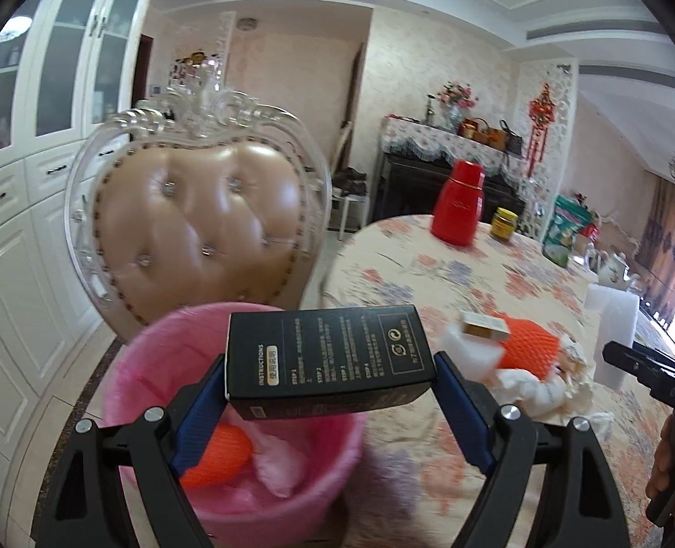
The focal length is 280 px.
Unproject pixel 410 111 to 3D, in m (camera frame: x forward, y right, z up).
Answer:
(2.394, 0.735, 1.635)

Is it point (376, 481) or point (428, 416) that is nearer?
point (376, 481)

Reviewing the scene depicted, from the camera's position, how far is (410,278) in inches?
20.29

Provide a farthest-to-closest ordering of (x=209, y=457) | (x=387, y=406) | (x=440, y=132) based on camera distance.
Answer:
(x=440, y=132) → (x=209, y=457) → (x=387, y=406)

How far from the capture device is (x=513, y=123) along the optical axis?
7.856 feet

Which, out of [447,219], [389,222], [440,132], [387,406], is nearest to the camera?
[387,406]

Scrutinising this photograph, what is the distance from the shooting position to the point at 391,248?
627 millimetres

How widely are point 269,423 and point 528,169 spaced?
3147 mm

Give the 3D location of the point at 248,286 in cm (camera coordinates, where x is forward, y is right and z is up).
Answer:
(55.6, -18.4, -2.6)

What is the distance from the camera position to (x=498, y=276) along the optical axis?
59.8 cm

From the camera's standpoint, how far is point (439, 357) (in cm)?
10.7

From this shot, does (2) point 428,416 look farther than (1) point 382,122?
No

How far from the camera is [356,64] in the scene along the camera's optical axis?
3.02m

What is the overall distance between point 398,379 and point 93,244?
49.9 centimetres

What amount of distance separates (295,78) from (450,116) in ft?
7.41

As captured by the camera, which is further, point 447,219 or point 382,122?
point 382,122

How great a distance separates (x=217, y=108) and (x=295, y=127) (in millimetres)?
167

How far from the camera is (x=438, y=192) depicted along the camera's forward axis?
234.6 cm

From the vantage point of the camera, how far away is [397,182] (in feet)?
7.54

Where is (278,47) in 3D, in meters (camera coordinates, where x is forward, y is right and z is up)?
(2.925, -0.806, 3.234)

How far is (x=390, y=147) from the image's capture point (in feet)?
7.45

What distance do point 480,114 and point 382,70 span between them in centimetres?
115.5
